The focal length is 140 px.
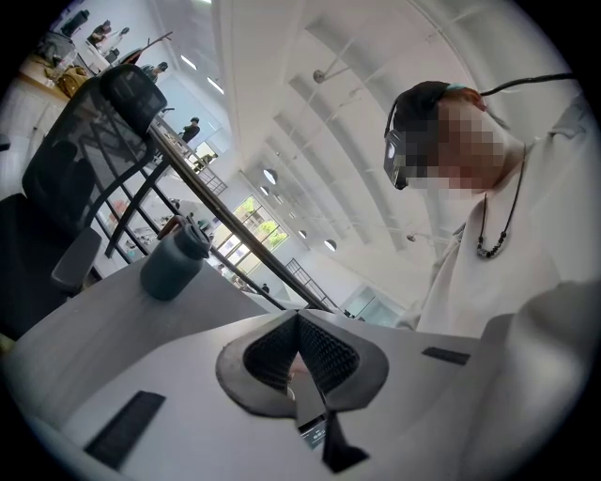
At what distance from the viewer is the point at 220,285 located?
22.58 inches

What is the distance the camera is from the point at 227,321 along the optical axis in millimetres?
423
